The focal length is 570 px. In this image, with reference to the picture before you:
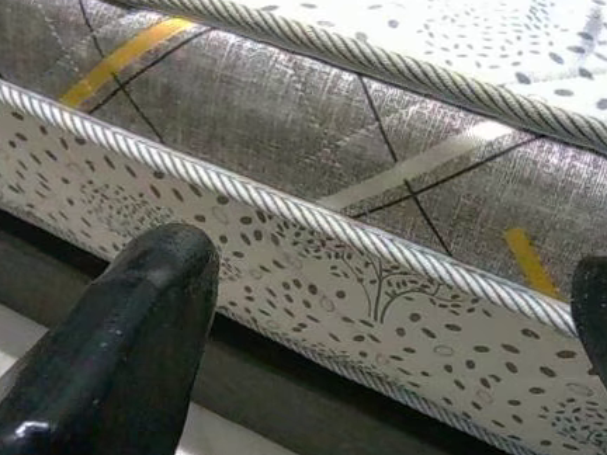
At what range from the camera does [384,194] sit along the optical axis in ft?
0.79

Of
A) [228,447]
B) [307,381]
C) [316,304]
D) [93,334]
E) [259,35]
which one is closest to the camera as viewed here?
[93,334]

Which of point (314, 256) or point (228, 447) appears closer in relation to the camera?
point (314, 256)

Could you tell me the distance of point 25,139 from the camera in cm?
35.1

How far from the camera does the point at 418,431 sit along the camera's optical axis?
36.7 cm

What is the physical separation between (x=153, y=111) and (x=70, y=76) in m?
0.05

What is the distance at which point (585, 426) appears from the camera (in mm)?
266

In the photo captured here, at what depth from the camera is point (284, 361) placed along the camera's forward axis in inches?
15.73

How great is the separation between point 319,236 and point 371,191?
0.121 ft

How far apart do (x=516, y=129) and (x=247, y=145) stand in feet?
0.39

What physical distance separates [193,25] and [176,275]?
0.21 m

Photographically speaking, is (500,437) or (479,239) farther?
(500,437)

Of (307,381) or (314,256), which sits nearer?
(314,256)

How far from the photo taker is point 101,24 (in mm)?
278

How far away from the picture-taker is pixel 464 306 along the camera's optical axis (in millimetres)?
250

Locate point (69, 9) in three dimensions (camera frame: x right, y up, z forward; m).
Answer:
(-0.110, 0.103, 0.283)

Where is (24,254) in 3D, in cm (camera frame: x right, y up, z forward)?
(-22.4, -2.2, 48.9)

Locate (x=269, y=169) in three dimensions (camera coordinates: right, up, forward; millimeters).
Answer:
(-16, 27, 267)

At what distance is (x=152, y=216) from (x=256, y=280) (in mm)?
68

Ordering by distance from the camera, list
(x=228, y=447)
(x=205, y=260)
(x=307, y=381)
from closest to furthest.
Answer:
(x=205, y=260)
(x=307, y=381)
(x=228, y=447)

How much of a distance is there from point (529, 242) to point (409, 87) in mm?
78

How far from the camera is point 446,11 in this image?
26.3cm

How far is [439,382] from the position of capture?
0.31 meters
